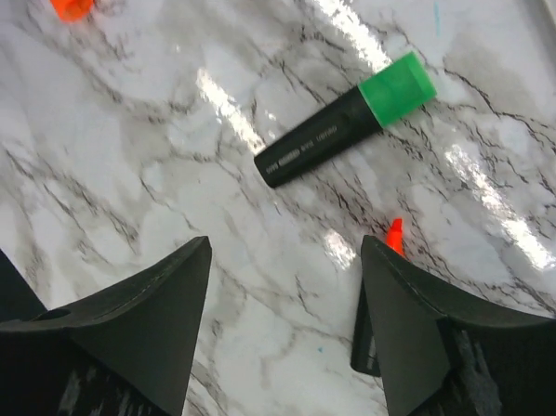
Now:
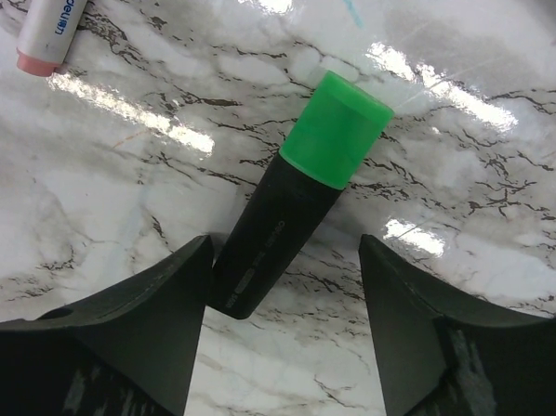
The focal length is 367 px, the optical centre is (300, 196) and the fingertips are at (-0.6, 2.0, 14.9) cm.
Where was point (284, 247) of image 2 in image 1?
[326, 150]
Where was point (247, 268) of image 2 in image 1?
[295, 148]
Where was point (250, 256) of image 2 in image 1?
[302, 141]
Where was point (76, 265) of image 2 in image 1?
[190, 112]
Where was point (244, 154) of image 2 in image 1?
[332, 83]
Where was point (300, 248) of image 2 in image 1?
[336, 156]
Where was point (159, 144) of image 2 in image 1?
[285, 55]
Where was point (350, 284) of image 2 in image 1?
[356, 207]
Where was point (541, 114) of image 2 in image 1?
[532, 138]
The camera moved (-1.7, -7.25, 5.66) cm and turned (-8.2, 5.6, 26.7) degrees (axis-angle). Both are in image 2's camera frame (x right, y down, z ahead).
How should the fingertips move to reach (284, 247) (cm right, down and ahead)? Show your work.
Match in image 1: (326, 150)
Lens distortion: small
Without the rotation = (326, 150) rotated by (8.2, -5.6, -26.7) degrees = (255, 98)
Disparity in y = 98 − 247 = -149 px
Pixels from centre = 98 − 196 = -98 px
Depth = (focal length × move down − pixels from centre × move ahead) / disparity = (367 × (-7.25) − (-98) × 5.66) / (-149) = (-2660.75 − (-554.68)) / (-149) = -2106.07 / (-149) = 14.1 cm
Right of the camera = (x − centre x) × depth / focal length = (284 − 300) × 14.1 / 367 = -0.6 cm
Down from the camera = (y − centre y) × depth / focal length = (247 − 196) × 14.1 / 367 = 2.0 cm
Offset = (right, down, depth) − fingertips = (-0.6, 2.0, 14.1) − (-0.6, 2.0, 14.9) = (0.0, 0.0, -0.8) cm
Between the fingers? yes
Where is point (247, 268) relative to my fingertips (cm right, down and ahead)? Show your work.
Match in image 1: (295, 148)
Lens distortion: small
Without the rotation = (295, 148) rotated by (8.2, -5.6, -26.7) degrees = (225, 111)
Disparity in y = 111 − 268 = -157 px
Pixels from centre = 111 − 196 = -85 px
Depth = (focal length × move down − pixels from centre × move ahead) / disparity = (367 × (-7.25) − (-85) × 5.66) / (-157) = (-2660.75 − (-481.1)) / (-157) = -2179.65 / (-157) = 13.9 cm
Right of the camera = (x − centre x) × depth / focal length = (247 − 300) × 13.9 / 367 = -2.0 cm
Down from the camera = (y − centre y) × depth / focal length = (268 − 196) × 13.9 / 367 = 2.7 cm
Offset = (right, down, depth) − fingertips = (-2.0, 2.7, 13.9) − (-0.6, 2.0, 14.9) = (-1.4, 0.7, -1.0) cm
Between the fingers? yes
